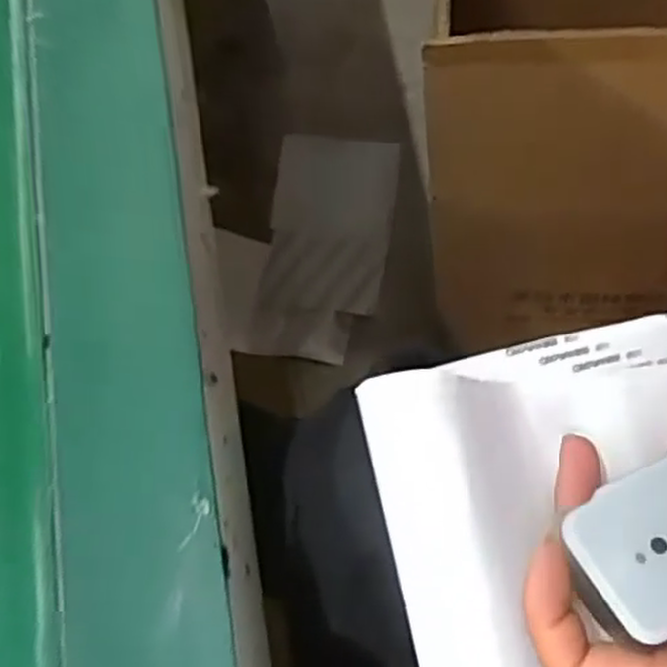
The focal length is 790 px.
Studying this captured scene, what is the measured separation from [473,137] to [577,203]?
0.119 metres

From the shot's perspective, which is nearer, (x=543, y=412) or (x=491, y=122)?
(x=543, y=412)

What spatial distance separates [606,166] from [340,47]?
2.341 feet

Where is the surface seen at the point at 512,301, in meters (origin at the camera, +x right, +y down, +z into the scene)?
(0.194, -0.032, 0.822)

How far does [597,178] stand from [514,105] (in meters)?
0.109

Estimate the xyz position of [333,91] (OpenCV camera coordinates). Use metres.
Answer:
(0.011, -0.366, 1.279)

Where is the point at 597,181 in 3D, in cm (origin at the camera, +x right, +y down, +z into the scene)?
(21.9, -12.3, 63.6)

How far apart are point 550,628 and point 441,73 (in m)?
0.421

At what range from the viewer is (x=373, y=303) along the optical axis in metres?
1.072

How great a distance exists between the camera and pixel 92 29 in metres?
0.362

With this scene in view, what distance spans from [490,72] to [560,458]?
36.0cm

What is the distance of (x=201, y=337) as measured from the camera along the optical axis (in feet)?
0.990

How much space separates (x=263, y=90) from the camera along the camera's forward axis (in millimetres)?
1252

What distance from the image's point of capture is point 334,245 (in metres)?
1.143

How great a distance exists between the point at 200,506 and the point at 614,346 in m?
0.167

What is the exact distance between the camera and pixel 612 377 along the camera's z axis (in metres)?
0.296

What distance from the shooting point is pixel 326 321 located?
1.063m

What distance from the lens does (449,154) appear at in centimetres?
62.9

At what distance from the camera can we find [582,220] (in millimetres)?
679
